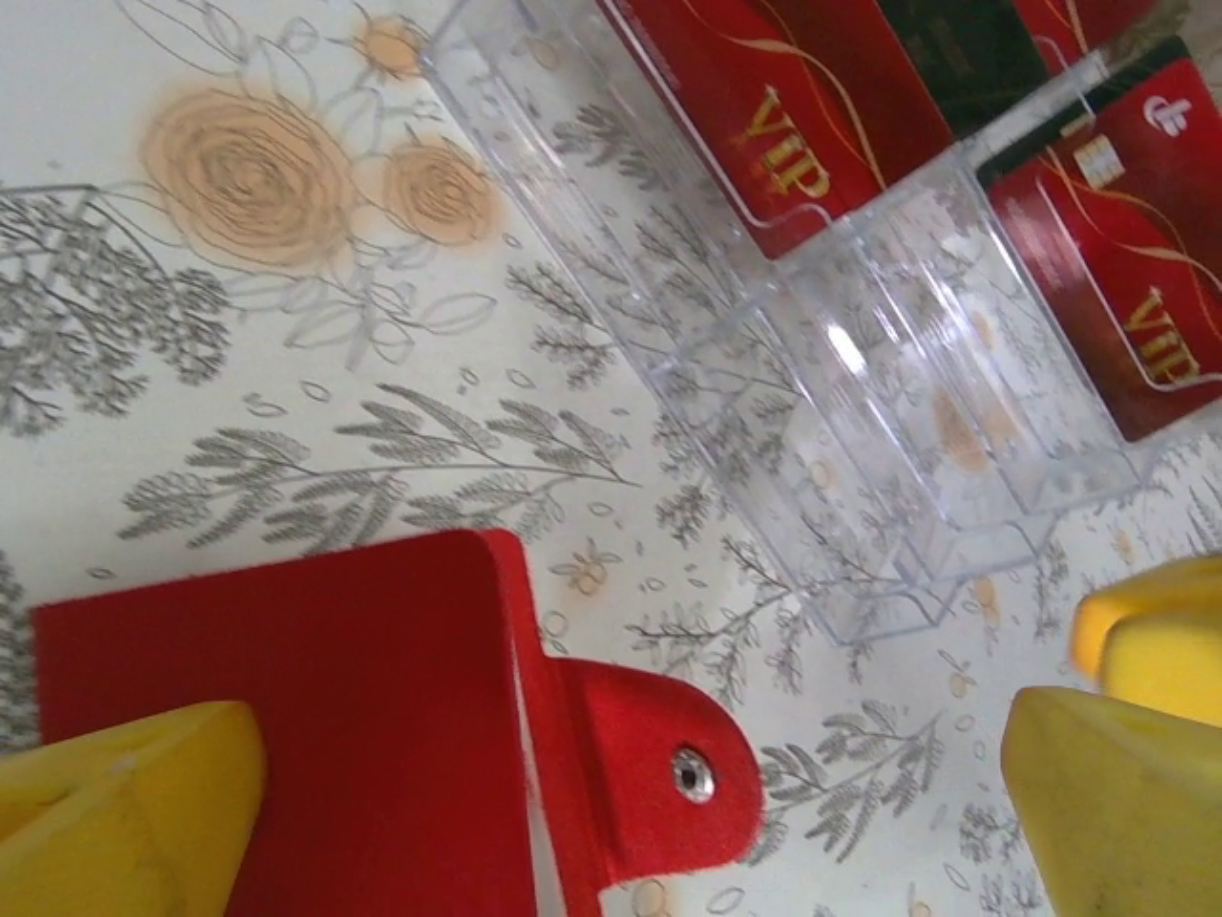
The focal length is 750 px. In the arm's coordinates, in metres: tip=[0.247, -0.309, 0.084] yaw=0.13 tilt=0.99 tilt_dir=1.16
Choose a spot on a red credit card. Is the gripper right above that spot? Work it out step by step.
Red credit card: at (804, 104)
Where the gripper would land: (421, 733)
Gap right in the picture ≈ 0.062 m
Gap up in the picture ≈ 0.144 m
Picture right, in the arm's axes = (cos(yaw), sin(yaw)) = (cos(0.13), sin(0.13)) = (0.992, 0.130)
Picture up, in the arm's axes = (-sin(yaw), cos(yaw)) = (-0.130, 0.992)
Move = gap right · picture right + gap up · picture up = 0.062 · (0.992, 0.130) + 0.144 · (-0.130, 0.992) = (0.043, 0.151) m
Target = tip + move = (0.247, -0.309) + (0.043, 0.151) = (0.290, -0.158) m
Distance to move = √(0.043² + 0.151²) = 0.157 m
Lined up (within 0.02 m)? 0.157 ≥ 0.02, so no
